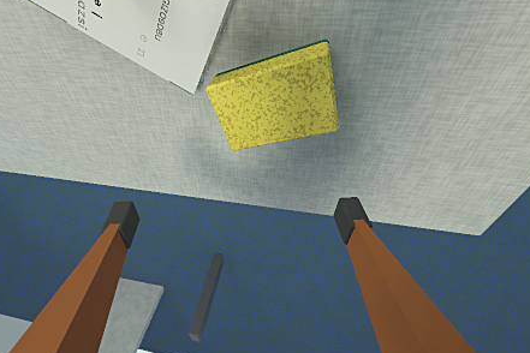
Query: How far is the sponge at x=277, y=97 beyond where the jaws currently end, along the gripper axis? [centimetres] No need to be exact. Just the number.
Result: 10
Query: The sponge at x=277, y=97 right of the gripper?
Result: yes
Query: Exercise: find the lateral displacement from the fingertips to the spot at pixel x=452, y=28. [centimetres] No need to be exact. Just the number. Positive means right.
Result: 14
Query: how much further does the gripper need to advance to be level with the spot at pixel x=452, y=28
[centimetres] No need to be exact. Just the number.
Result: 11
